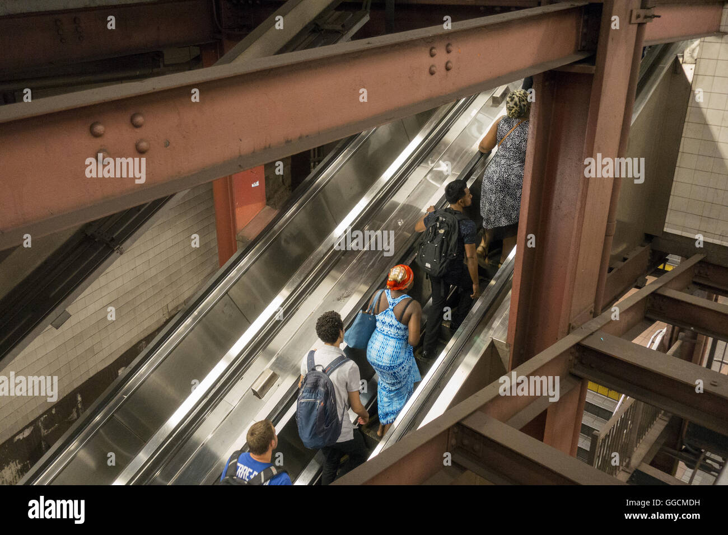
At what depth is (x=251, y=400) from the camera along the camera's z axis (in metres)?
5.03

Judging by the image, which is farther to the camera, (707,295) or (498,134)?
(707,295)

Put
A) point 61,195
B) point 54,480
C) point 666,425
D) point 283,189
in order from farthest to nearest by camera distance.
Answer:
point 283,189, point 666,425, point 54,480, point 61,195

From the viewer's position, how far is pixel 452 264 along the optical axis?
5086 mm

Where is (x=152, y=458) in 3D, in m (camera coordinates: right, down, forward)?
(-1.66, 1.50, 4.74)

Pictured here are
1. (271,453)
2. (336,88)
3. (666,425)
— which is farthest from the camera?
(666,425)

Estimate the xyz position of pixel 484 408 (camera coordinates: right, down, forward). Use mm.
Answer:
(687, 805, 3447)

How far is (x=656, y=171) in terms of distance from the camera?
595cm

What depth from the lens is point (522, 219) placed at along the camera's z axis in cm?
418

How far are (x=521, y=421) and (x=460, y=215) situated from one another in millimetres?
1942

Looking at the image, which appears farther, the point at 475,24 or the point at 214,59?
the point at 214,59

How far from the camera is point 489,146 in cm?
581

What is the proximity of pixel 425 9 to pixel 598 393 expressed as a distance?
8112 mm

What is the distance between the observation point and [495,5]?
4297 mm

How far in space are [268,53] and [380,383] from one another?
2.79 m

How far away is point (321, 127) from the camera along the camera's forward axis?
2.32 m

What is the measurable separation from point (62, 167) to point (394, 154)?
5.42m

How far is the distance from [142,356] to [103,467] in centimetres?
92

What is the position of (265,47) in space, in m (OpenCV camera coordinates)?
(-0.78, -1.74, 4.79)

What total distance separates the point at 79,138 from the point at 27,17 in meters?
3.81

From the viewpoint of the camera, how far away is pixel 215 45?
6.37 m

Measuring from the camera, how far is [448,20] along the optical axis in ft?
15.4

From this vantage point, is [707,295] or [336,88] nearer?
[336,88]
